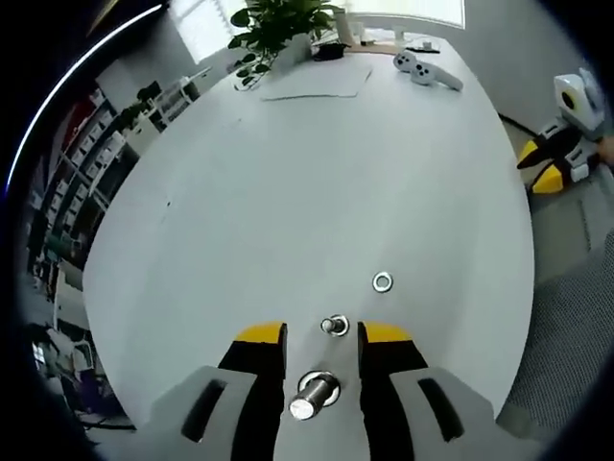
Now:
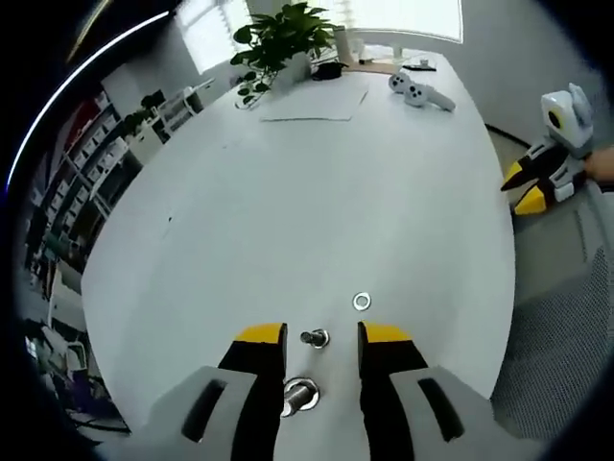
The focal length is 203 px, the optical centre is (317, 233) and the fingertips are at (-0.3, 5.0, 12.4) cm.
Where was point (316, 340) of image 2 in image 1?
[335, 327]
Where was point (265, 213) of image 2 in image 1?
[268, 193]
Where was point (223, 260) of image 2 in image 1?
[224, 246]
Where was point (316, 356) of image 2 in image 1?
[333, 346]
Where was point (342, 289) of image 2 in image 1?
[351, 274]
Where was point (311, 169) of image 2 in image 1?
[317, 145]
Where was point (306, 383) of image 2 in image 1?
[325, 376]
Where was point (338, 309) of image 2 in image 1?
[351, 294]
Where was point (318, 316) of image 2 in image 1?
[328, 304]
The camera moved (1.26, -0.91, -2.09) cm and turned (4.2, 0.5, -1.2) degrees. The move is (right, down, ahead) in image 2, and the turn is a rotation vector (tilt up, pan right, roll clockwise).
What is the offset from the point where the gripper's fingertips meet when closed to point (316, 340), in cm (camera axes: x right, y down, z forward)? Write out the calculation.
Match in image 1: (335, 327)
Lens distortion: too large to triangulate
Depth by eye ~ 17.4 cm
Right of the camera ~ -0.2 cm
Down from the camera ~ 10.2 cm
From the fingertips = (right, down, depth) - fingertips = (-0.2, 10.2, 17.4) - (-0.3, 5.0, 12.4) = (0.1, 5.2, 5.0) cm
Between the fingers? no
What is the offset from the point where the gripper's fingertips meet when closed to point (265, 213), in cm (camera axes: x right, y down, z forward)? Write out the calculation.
Match in image 1: (268, 193)
Lens distortion: small
With the camera's turn undone = (268, 193) rotated by (-4.2, -0.5, 1.2) degrees = (267, 207)
Disparity in y = 207 - 213 = -6 px, too small to triangulate
Depth by eye ~ 29.0 cm
Right of the camera ~ -7.7 cm
Down from the camera ~ -2.9 cm
From the fingertips = (right, down, depth) - fingertips = (-7.7, -2.9, 29.0) - (-0.3, 5.0, 12.4) = (-7.4, -7.9, 16.6) cm
Between the fingers? no
